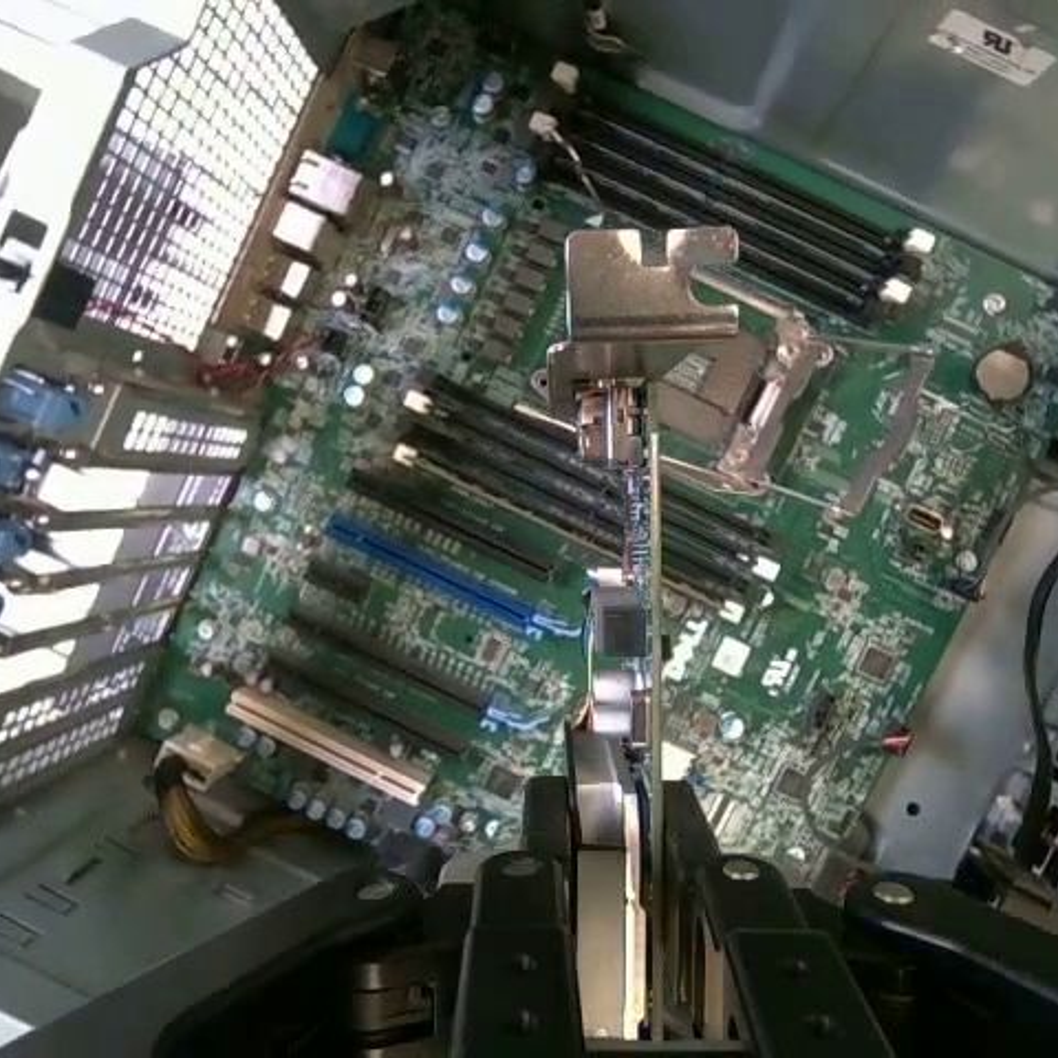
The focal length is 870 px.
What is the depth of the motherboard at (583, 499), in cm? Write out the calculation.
True size: about 28.8 cm
Edge pixels: (277, 360), (937, 660)
Size in the image = sqrt((937 - 277)^2 + (660 - 360)^2) = 725 px
Distance from the camera = focal length * true size / size in the image = 870 * 28.8 / 725 = 34.6 cm
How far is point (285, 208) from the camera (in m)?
0.319
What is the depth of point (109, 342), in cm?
26.3
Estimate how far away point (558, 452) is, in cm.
34.2
